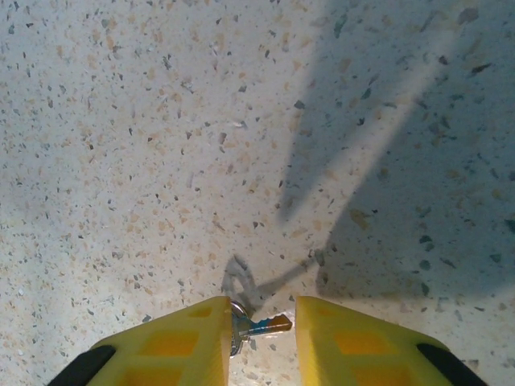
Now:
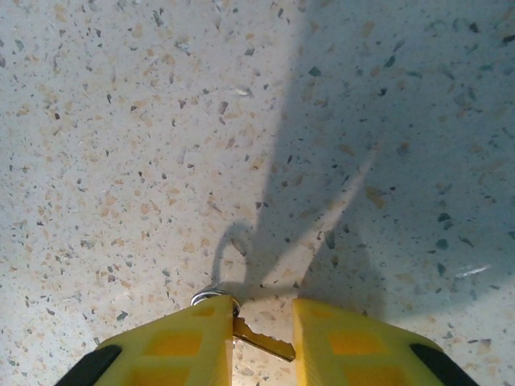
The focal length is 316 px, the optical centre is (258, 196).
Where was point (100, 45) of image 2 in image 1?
[122, 87]
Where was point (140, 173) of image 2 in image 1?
[157, 195]
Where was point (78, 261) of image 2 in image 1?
[110, 270]
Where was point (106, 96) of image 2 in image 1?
[128, 130]
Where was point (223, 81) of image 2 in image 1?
[221, 115]
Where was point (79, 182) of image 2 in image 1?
[109, 202]
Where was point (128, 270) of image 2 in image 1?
[150, 279]
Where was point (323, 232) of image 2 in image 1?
[314, 250]
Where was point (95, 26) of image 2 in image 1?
[118, 71]
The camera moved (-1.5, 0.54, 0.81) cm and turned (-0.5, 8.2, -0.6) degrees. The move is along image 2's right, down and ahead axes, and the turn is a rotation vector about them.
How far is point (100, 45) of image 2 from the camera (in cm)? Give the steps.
Same point in image 1: (122, 87)
Lens distortion: small
Without the rotation = (122, 87) rotated by (0.5, -8.2, 0.6) degrees = (65, 74)
Parallax in x = 65 - 100 = -35 px
Pixels from centre = 65 - 258 = -193 px
Depth = (focal length · move right - pixels from centre · move ahead) / parallax = (316 · (-1.5) - (-193) · 0.81) / (-35) = (-474 - (-156.33)) / (-35) = -317.67 / (-35) = 9.1 cm
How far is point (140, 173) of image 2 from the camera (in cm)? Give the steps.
Same point in image 1: (157, 195)
Lens distortion: small
Without the rotation = (157, 195) rotated by (0.5, -8.2, 0.6) degrees = (104, 191)
Parallax in x = 104 - 140 = -36 px
Pixels from centre = 104 - 258 = -154 px
Depth = (focal length · move right - pixels from centre · move ahead) / parallax = (316 · (-1.5) - (-154) · 0.81) / (-36) = (-474 - (-124.74)) / (-36) = -349.26 / (-36) = 9.7 cm
